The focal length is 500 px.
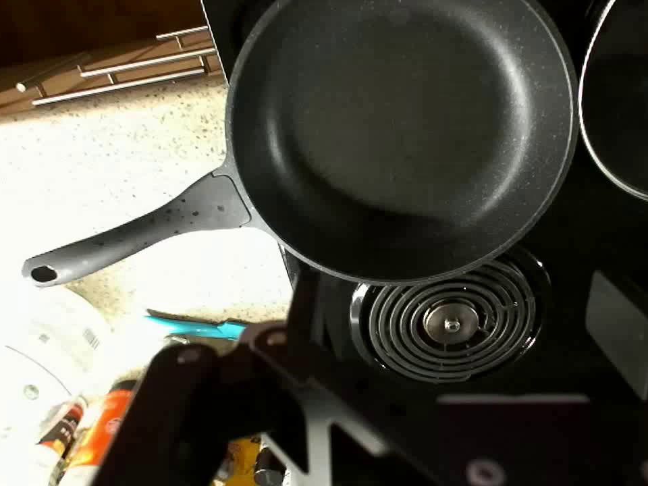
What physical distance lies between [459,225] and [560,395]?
0.32m

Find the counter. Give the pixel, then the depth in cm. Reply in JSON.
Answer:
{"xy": [160, 136], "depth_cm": 51.3}

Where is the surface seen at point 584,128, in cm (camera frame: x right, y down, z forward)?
(23.4, -10.3, 42.7)

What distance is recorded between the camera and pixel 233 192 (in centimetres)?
41.3

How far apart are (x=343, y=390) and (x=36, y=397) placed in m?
0.56

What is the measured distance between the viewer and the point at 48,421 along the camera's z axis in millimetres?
687

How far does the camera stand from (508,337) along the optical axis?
1.833 feet

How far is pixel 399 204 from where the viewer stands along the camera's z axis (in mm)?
468

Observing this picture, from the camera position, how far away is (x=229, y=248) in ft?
1.90

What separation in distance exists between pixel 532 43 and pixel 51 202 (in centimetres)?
50.3

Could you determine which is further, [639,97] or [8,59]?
[8,59]

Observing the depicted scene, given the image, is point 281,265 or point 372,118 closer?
point 372,118

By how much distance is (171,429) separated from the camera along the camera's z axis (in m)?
0.09

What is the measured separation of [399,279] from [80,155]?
35.0 centimetres

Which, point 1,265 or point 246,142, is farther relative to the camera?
point 1,265

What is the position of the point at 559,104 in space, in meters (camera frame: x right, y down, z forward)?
(0.179, -0.105, 0.364)

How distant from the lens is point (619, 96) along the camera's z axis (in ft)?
1.35

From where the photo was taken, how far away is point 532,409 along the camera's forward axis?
0.09 meters
